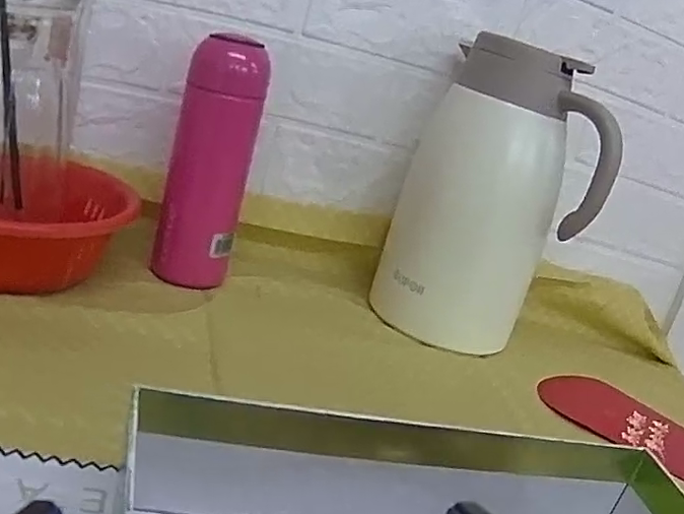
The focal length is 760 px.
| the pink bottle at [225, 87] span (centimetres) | 20 |
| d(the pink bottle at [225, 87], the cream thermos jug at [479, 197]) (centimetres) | 21 |
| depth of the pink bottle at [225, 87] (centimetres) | 54 |
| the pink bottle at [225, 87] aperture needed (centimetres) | 6 |
